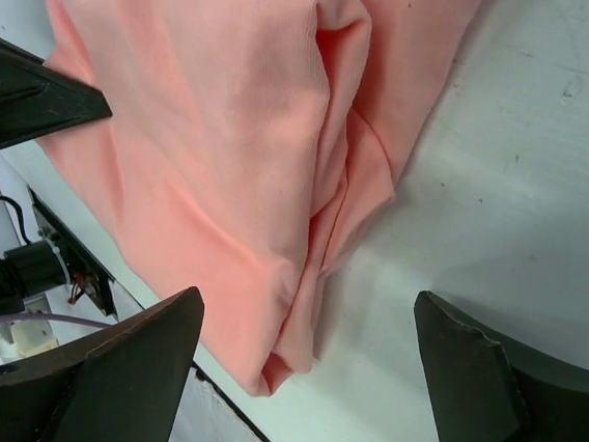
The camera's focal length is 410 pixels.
How far are you from the cloth at (263, 129)? Measure from the fingertips.
a: 6 centimetres
b: 3 centimetres
a
